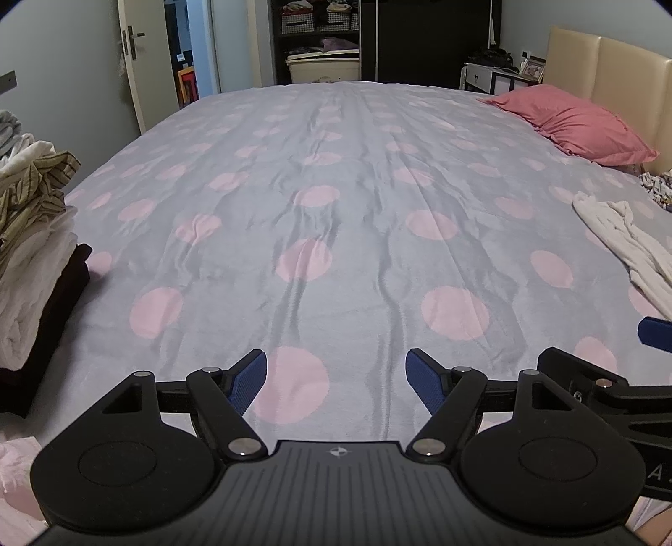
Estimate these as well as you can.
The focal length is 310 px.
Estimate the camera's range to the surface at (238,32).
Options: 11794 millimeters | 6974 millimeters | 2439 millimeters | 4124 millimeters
2439 millimeters
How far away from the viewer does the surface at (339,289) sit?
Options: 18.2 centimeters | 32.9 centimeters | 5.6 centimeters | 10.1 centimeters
32.9 centimeters
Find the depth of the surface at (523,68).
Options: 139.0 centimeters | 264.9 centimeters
139.0 centimeters
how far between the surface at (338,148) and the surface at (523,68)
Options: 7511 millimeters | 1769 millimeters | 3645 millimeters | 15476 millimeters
1769 millimeters
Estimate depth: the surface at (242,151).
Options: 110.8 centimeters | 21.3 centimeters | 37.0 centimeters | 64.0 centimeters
64.0 centimeters
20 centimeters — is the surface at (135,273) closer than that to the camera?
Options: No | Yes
No
